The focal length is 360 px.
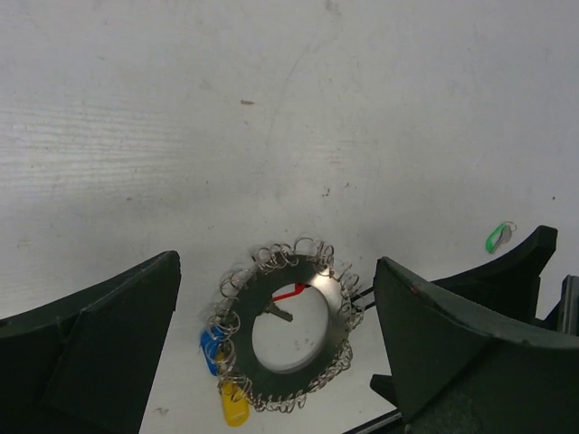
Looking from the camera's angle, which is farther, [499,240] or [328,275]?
[499,240]

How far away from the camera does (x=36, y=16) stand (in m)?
0.23

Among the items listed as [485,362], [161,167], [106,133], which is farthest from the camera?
[161,167]

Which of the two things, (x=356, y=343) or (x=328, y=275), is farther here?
(x=356, y=343)

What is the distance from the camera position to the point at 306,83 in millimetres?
327

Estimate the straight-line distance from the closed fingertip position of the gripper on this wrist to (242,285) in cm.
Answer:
17.3

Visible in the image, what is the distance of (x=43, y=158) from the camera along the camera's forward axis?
0.24 m

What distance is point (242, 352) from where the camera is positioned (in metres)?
0.32

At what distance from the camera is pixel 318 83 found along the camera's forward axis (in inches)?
13.12

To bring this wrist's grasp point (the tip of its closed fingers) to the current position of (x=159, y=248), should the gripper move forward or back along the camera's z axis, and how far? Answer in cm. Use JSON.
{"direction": "forward", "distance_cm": 12.9}

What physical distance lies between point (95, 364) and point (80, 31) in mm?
245

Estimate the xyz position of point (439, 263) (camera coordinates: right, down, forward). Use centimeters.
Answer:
(18.8, 5.3, 44.0)

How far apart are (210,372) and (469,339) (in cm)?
28.1

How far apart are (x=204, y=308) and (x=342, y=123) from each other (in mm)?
217

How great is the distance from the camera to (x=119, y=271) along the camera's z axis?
26.6 cm

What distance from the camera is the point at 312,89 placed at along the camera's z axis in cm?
33.1

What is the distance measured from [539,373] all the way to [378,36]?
1.251 feet

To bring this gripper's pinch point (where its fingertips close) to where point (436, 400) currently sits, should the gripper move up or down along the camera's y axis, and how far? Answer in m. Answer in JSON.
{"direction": "down", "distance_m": 0.027}

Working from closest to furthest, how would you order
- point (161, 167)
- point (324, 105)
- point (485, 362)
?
1. point (485, 362)
2. point (161, 167)
3. point (324, 105)

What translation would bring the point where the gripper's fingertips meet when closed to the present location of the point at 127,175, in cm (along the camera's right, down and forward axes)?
(-11.4, -5.1, 11.3)

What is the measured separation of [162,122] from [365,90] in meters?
0.20

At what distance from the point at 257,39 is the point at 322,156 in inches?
4.65

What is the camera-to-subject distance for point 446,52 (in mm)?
412

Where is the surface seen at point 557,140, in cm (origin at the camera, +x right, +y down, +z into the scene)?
(42.2, -12.6, 54.9)

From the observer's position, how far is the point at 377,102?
1.212ft

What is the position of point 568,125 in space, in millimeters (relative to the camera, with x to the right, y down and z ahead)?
(447, -153, 559)

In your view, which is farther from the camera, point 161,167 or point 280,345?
point 280,345
